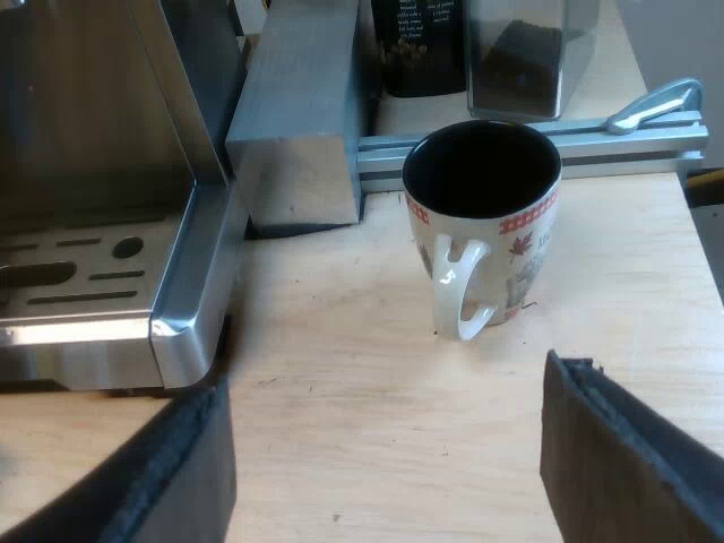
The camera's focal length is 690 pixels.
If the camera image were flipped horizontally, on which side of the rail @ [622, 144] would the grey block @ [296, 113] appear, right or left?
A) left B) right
B
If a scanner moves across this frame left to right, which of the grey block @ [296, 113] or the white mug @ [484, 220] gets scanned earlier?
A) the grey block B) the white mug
A
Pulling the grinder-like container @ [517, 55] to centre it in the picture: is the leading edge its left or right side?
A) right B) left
B
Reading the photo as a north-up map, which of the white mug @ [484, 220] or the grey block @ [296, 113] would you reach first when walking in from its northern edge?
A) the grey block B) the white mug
A
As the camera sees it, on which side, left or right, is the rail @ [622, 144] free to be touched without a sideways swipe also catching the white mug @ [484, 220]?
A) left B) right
B
